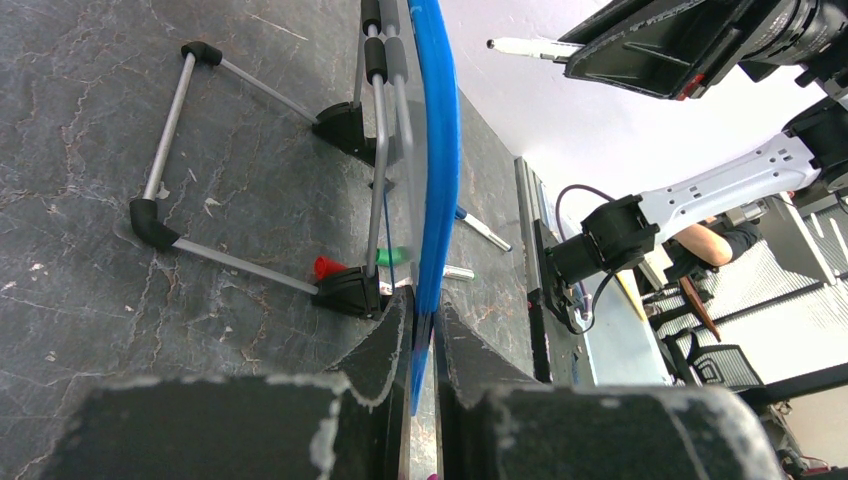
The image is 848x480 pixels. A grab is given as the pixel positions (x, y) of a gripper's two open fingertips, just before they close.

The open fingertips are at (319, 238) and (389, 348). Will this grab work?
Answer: Yes

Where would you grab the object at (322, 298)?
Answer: [[332, 254], [357, 339]]

